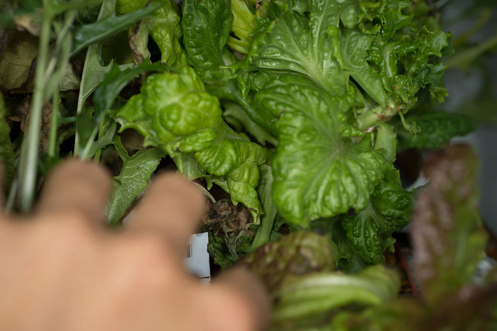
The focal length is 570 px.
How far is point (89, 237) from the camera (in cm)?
22.2
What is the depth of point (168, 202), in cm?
24.7
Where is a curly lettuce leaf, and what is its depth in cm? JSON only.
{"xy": [195, 133], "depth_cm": 31.2}
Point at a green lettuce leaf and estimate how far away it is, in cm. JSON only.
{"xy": [447, 224], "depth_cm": 23.2}
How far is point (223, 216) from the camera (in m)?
0.371
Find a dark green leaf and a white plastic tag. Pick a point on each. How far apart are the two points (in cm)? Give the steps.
Dark green leaf: pixel (318, 152), depth ≈ 30.0 cm
White plastic tag: pixel (197, 256), depth ≈ 37.2 cm
Gap across the image ≈ 9.6 cm
Depth gap = 37.2 - 30.0 = 7.2 cm
Distance = sqrt(gap across the image^2 + depth gap^2) = sqrt(9.6^2 + 7.2^2) = 12.0 cm
